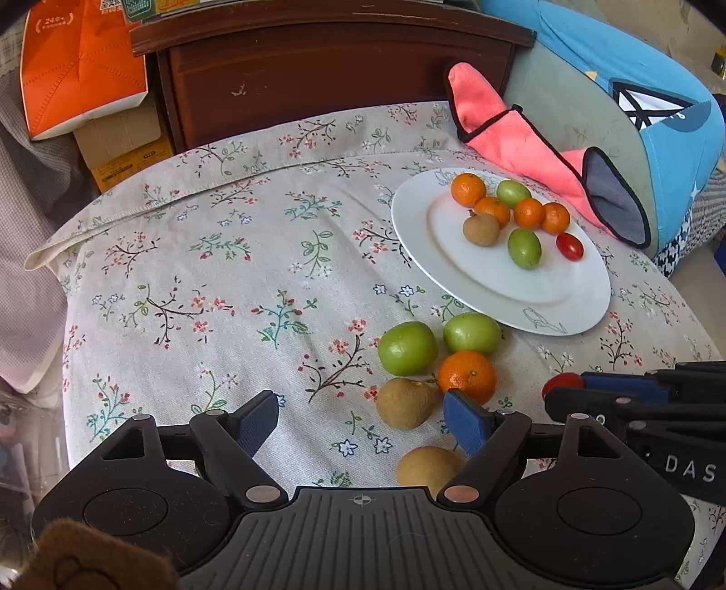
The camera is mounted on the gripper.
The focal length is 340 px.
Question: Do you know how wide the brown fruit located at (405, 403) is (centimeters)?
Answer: roughly 3.1 centimeters

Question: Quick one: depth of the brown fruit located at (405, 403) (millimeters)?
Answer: roughly 158 millimeters

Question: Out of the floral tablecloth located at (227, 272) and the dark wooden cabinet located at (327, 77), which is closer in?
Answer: the floral tablecloth

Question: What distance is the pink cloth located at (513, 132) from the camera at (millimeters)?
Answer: roughly 357 millimeters

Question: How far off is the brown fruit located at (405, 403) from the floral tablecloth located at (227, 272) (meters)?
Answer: roughly 0.155 meters

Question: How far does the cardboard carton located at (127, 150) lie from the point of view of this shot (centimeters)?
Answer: roughly 33.6 centimeters

